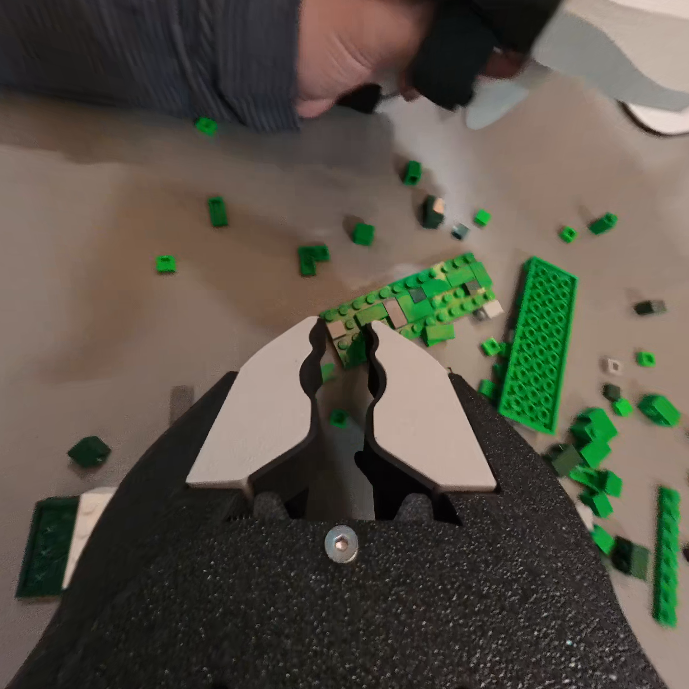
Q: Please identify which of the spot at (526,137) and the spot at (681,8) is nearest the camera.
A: the spot at (681,8)
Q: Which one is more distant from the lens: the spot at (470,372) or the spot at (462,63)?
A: the spot at (470,372)
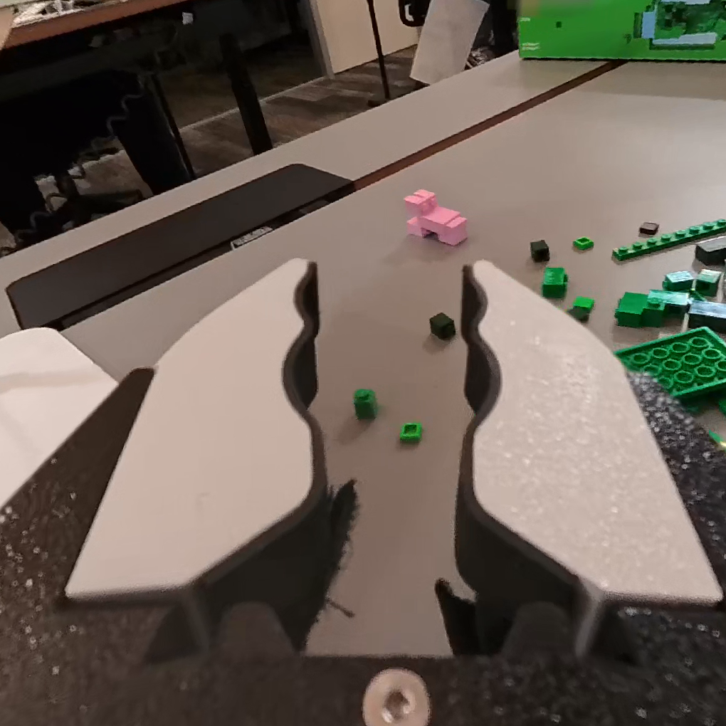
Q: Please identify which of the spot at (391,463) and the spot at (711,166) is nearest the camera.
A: the spot at (391,463)
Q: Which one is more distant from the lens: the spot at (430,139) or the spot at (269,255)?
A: the spot at (430,139)
